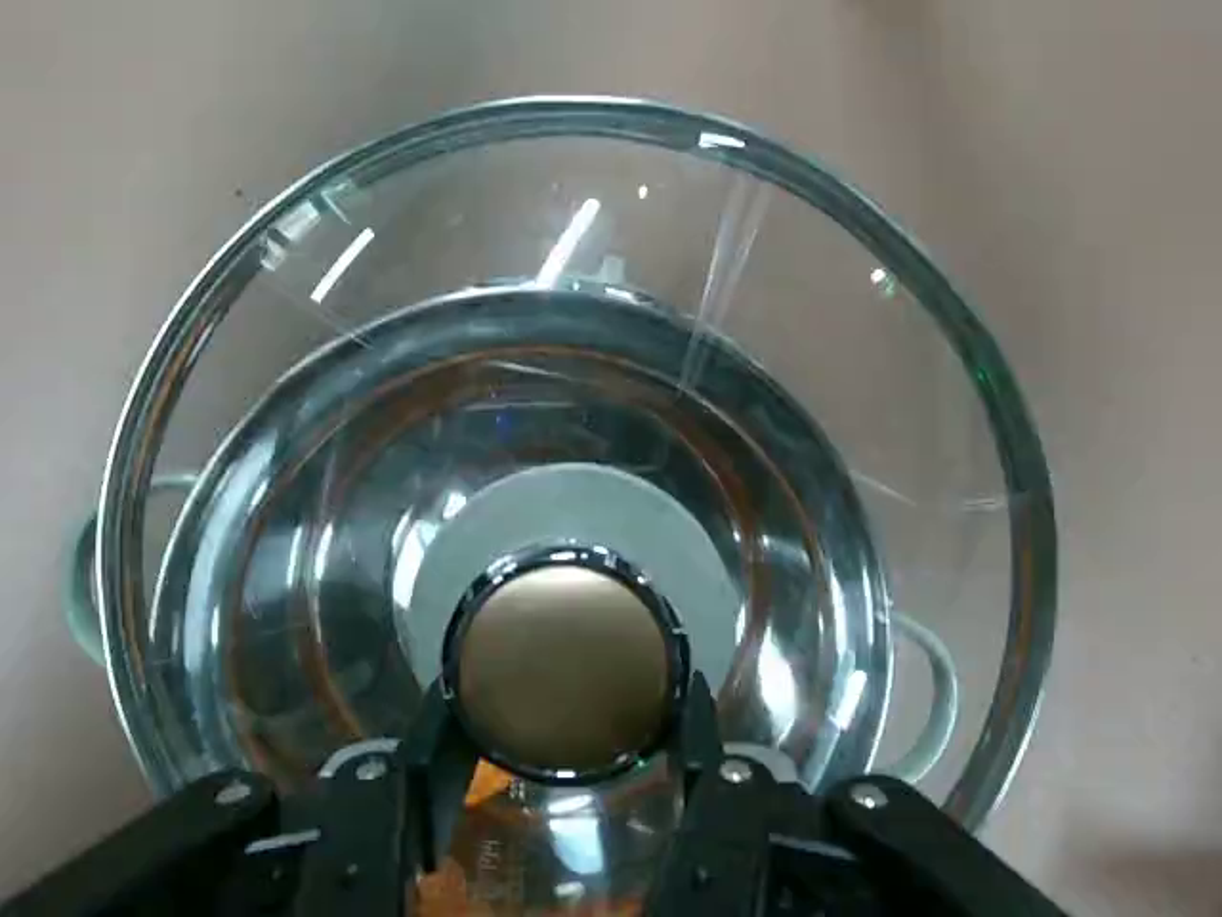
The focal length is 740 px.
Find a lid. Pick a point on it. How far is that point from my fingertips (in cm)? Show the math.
Where the fingertips would meet: at (575, 709), depth: about 15.6 cm
Lid: at (558, 383), depth: about 19.9 cm
Ahead = object depth - fingertip depth = 19.9 - 15.6 = 4.3 cm
Right of the fingertips: about -0.7 cm
Down from the fingertips: about -7.4 cm
Distance = sqrt(ahead^2 + right^2 + down^2) = sqrt(4.3^2 + (-0.7)^2 + (-7.4)^2) = 8.6 cm
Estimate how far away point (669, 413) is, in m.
0.202
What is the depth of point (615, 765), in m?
0.132
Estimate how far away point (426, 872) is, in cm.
11.7
